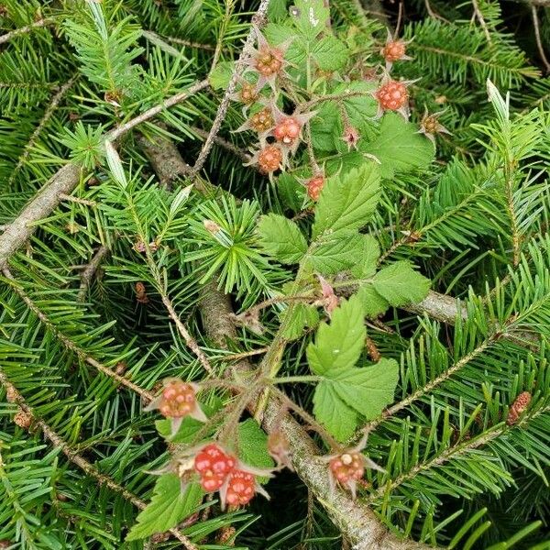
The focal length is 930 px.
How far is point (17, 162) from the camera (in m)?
0.371
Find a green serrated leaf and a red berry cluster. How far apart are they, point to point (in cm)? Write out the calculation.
Green serrated leaf: pixel (338, 339), depth ≈ 27.0 cm
Red berry cluster: pixel (214, 467), depth ≈ 25.2 cm
Difference in the image plane ≈ 4.8 cm
Depth difference = 27.0 − 25.2 = 1.8 cm
Total distance = √(difference in the image plane² + depth difference²) = √(4.8² + 1.8²) = 5.1 cm
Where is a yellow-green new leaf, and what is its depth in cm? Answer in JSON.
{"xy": [347, 200], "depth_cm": 29.5}
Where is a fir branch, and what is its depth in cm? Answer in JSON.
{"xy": [456, 452], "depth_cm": 29.8}
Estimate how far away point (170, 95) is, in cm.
35.4
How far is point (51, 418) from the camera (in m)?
0.309
